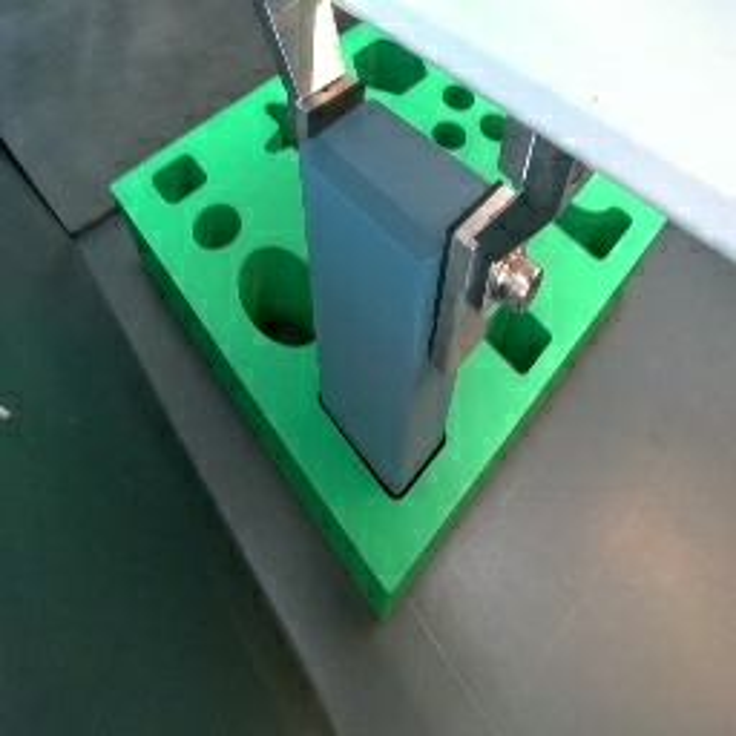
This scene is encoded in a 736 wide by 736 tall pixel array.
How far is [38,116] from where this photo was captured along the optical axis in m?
0.290

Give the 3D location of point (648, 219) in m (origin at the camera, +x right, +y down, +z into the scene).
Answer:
(0.165, -0.065, 0.254)

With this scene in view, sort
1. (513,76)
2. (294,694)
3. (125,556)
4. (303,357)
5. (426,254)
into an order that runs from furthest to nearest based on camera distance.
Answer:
(303,357)
(294,694)
(125,556)
(426,254)
(513,76)

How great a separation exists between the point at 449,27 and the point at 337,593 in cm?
18.9

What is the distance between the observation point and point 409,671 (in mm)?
203

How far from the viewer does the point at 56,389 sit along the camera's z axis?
0.545ft

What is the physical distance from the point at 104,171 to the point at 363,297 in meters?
0.265

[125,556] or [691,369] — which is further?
[691,369]

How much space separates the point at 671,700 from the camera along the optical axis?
0.200m

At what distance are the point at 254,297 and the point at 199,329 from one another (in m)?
0.035

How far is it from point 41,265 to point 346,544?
188 millimetres

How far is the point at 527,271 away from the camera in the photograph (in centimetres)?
10.8

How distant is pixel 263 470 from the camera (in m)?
0.241

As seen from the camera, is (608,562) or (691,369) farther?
(691,369)

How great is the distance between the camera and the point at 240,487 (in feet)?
0.777

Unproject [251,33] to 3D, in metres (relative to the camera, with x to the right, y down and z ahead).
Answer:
(-0.084, -0.198, 0.348)

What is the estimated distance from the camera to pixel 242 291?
0.791 feet

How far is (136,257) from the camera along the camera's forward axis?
0.302 meters

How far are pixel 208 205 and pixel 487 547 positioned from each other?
205mm

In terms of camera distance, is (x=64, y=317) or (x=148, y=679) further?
(x=64, y=317)

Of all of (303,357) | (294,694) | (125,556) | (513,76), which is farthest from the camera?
(303,357)

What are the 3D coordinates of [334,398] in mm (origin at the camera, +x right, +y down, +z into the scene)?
(-10, 8, 188)

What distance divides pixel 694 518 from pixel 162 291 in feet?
1.050
